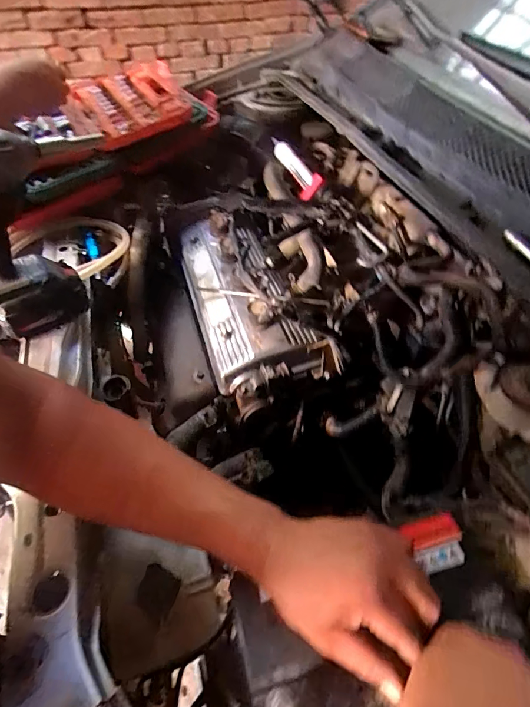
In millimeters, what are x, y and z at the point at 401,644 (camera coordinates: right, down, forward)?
(98, 209, 288)

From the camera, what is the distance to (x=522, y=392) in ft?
1.33

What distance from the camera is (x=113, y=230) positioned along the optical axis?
28.11 inches

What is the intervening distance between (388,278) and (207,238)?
361mm

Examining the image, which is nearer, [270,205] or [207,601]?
[207,601]

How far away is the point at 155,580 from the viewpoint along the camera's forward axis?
42.5 cm

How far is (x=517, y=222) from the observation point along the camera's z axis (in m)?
0.40

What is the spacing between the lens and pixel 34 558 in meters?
0.36

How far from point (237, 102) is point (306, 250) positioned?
0.55 meters

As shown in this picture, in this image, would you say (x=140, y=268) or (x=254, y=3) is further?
(x=254, y=3)

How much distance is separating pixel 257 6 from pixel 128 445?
2295mm

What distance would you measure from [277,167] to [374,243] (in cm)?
28.0

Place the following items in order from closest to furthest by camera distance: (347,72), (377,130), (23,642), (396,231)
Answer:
(23,642), (377,130), (396,231), (347,72)

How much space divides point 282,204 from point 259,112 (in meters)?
0.41

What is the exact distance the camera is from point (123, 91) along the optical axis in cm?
78.9

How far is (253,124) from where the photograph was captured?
0.81 m

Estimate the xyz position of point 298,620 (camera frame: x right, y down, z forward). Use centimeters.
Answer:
(2.6, 20.5, 30.7)

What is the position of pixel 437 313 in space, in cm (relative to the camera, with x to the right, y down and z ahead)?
(27.5, -6.4, 62.2)

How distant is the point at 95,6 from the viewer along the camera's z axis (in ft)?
5.29

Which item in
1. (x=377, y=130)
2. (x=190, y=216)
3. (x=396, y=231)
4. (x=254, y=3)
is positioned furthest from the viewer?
(x=254, y=3)

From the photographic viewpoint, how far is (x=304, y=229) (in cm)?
63.1

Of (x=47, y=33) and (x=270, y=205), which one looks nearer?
(x=270, y=205)

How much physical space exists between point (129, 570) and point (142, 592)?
0.03 m
